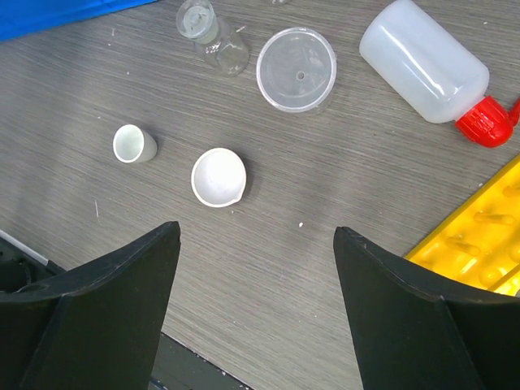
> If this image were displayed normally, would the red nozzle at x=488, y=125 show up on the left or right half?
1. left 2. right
2
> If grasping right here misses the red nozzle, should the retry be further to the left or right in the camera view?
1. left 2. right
2
